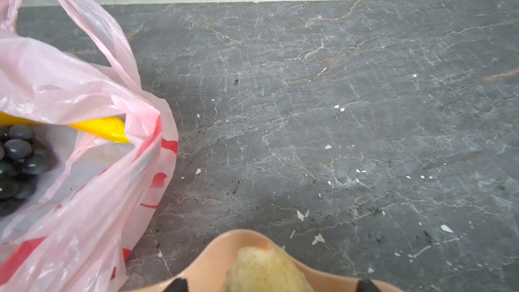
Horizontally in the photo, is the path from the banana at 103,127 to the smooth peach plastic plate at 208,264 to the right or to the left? right
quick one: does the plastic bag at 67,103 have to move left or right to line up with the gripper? right
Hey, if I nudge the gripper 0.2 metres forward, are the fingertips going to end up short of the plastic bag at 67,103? no
